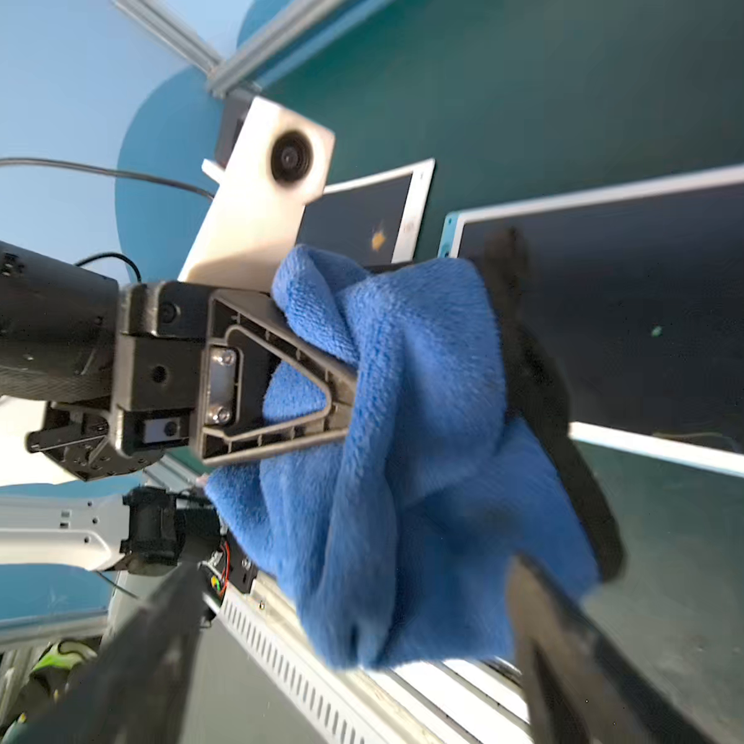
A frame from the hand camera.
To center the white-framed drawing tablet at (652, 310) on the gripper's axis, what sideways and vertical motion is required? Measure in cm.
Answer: Right 21.8 centimeters / down 2.0 centimeters.
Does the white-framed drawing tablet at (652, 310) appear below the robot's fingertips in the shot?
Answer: No.
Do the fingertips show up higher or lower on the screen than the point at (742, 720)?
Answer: Higher.
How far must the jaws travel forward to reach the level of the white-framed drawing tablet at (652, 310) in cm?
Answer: 21.9 centimeters.
